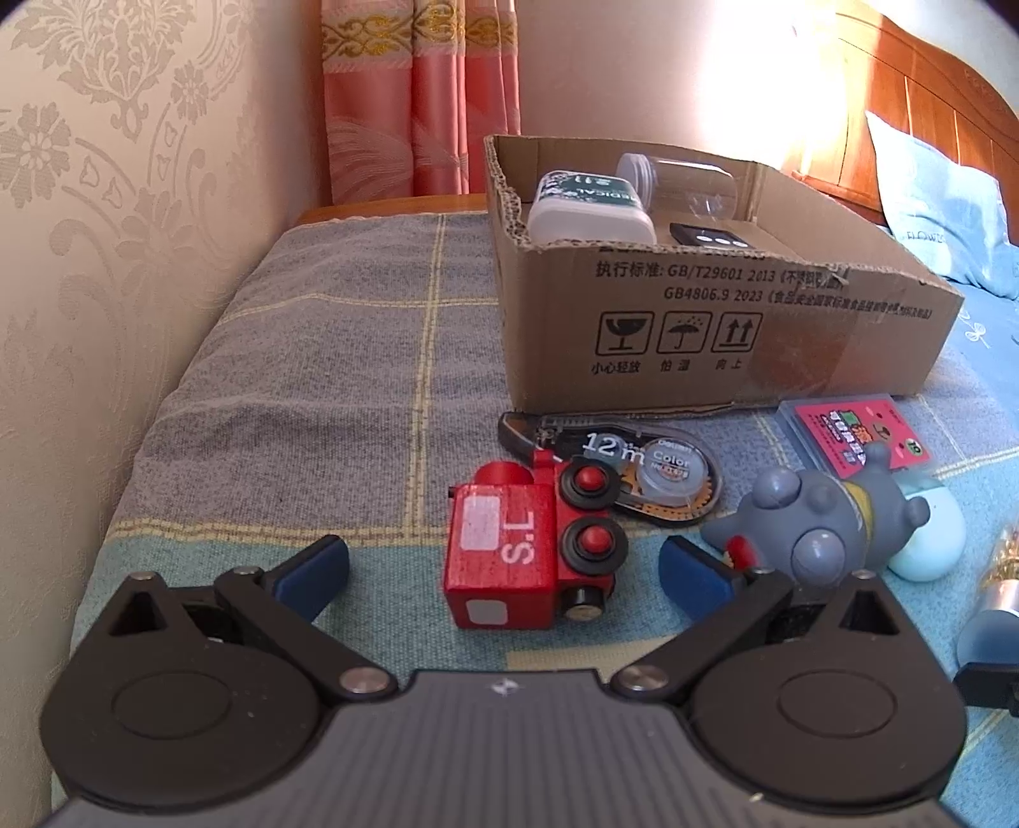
> Pulling the box at [732, 332] to centre it in the picture: is the trailing edge its left or right side? Return JSON.
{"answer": "right"}
> To get the box at [732, 332] out of the picture by the shortest sideways route, do I slide it right or left? Return JSON.
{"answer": "right"}
